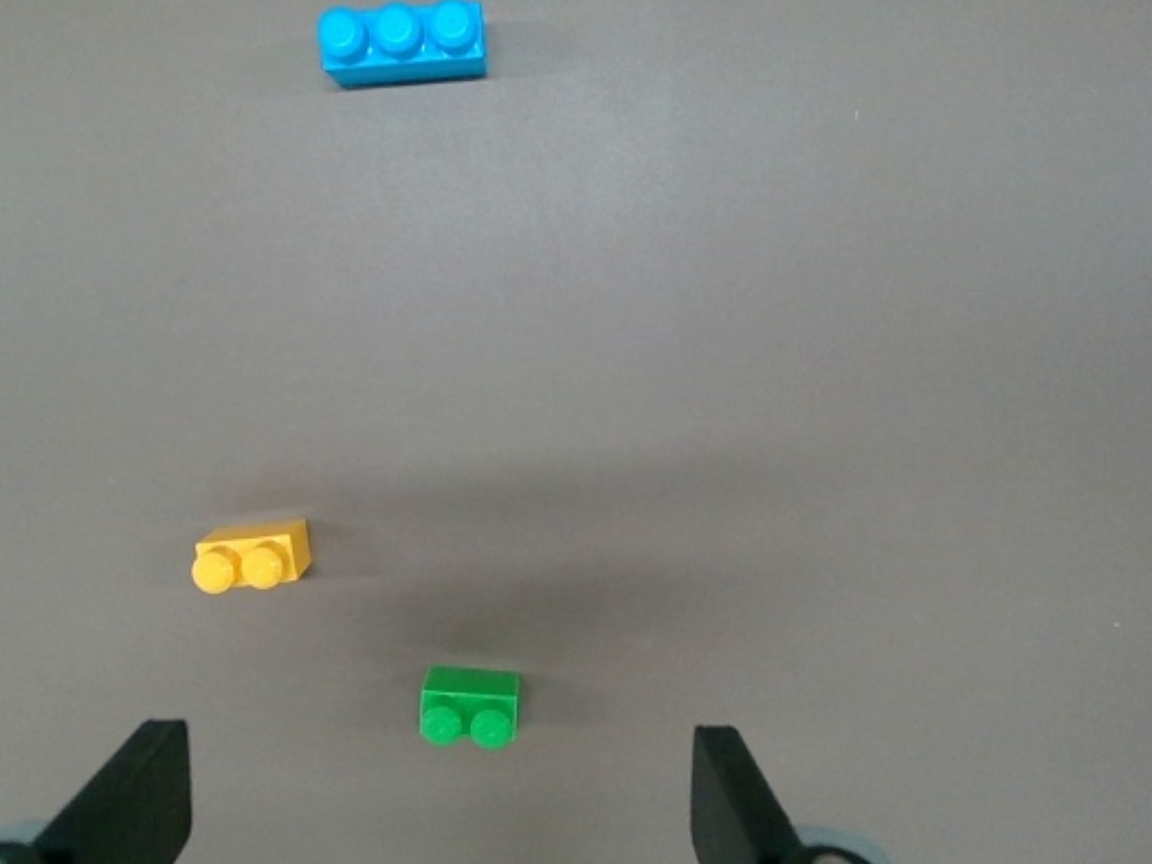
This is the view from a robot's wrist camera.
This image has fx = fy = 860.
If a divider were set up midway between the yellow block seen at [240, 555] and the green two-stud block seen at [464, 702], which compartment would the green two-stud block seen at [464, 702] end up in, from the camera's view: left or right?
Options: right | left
right
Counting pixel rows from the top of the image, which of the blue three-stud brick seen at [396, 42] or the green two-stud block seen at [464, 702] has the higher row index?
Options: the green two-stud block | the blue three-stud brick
the green two-stud block
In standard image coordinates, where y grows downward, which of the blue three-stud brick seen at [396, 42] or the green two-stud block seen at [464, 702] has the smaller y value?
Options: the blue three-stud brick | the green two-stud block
the blue three-stud brick
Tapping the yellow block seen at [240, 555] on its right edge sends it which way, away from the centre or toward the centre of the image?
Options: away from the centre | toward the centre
away from the centre
